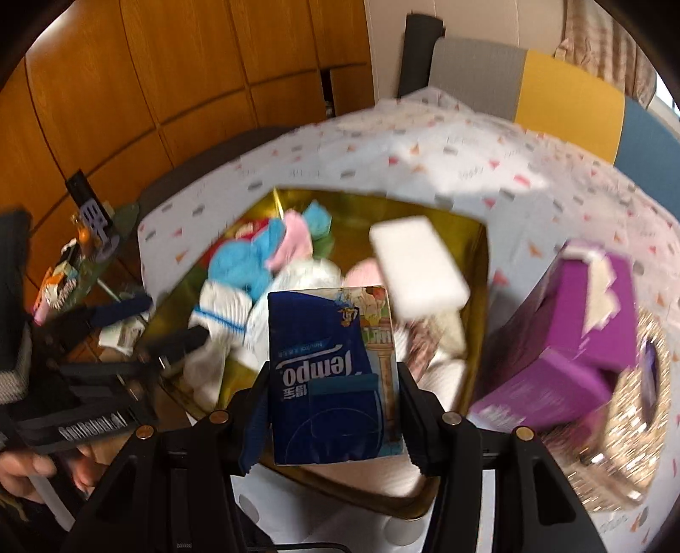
Need depth of the pink towel at x=296, y=244 from the camera.
267 mm
How far should the jaws open to grab the blue Tempo tissue pack?
51 mm
